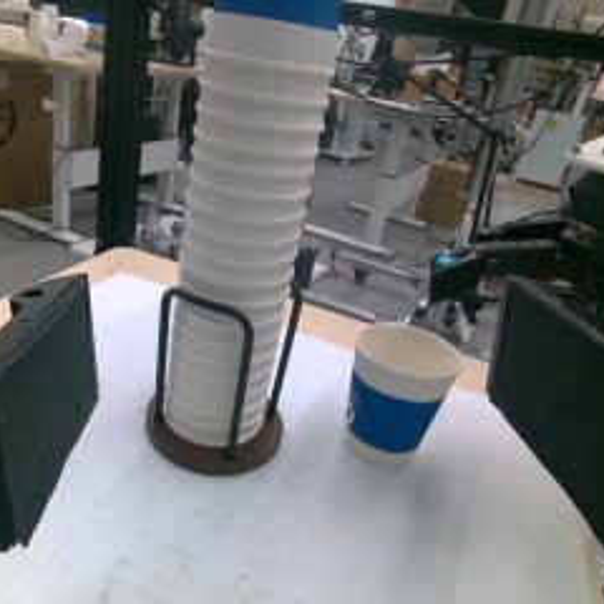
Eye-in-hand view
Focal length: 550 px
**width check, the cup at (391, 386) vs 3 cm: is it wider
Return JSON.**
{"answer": true}

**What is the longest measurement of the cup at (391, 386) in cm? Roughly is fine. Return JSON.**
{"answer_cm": 11}

